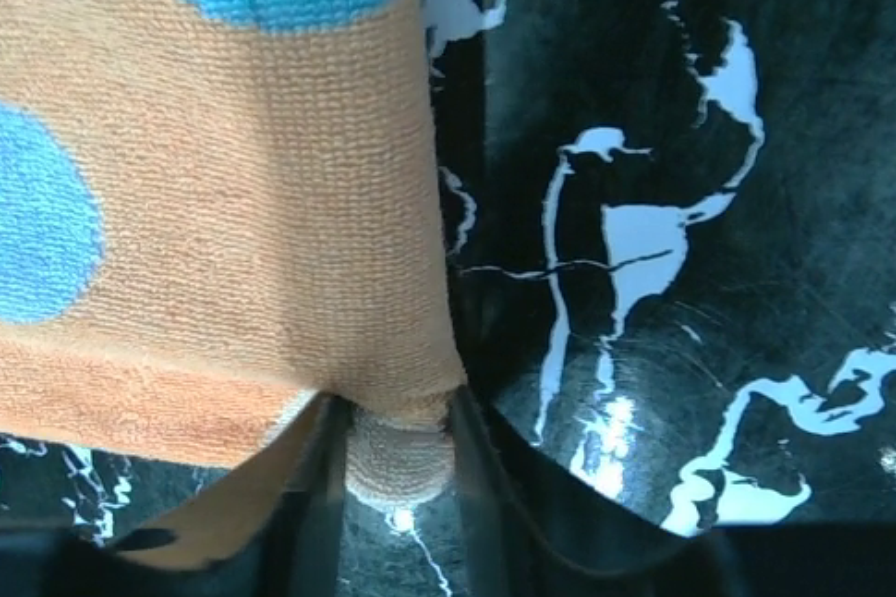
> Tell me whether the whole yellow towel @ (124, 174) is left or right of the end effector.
Left.
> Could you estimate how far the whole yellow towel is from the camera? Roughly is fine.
12 centimetres.
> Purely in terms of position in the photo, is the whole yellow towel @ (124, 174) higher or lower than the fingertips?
Higher.
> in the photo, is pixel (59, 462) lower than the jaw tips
Yes.
